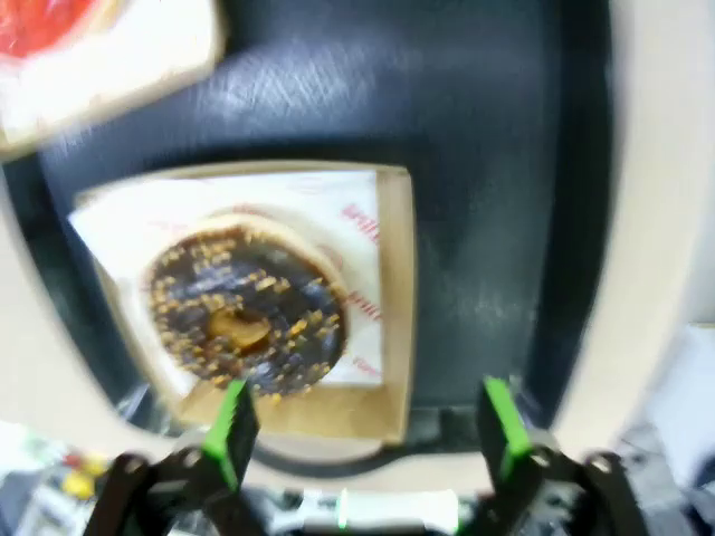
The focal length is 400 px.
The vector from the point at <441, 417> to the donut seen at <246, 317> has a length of 14.0 centimetres.
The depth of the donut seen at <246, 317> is 16.4 centimetres.
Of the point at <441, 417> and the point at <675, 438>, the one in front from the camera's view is the point at <441, 417>.
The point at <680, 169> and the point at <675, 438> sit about 170.7 centimetres from each other.
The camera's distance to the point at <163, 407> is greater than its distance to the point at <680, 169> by 10.2 centimetres.
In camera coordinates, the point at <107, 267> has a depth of 18.5 centimetres.
